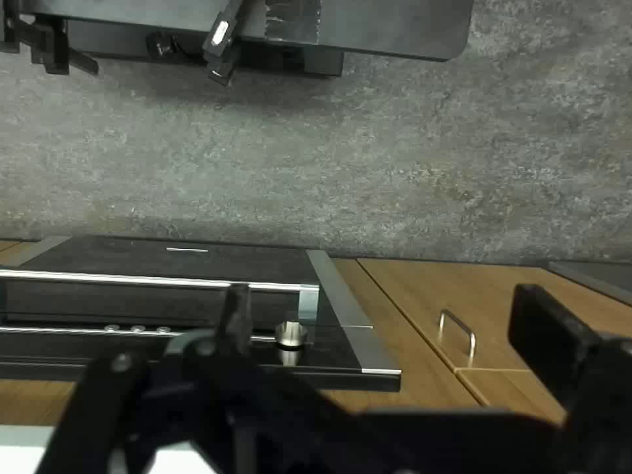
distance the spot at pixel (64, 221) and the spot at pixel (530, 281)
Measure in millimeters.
1082 millimeters
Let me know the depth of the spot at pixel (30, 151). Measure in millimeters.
1107 millimeters
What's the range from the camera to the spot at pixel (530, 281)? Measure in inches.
42 inches
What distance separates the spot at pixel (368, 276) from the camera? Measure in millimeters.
1008 millimeters
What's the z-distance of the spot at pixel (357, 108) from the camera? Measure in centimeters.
118 centimeters
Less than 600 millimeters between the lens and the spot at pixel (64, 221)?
no
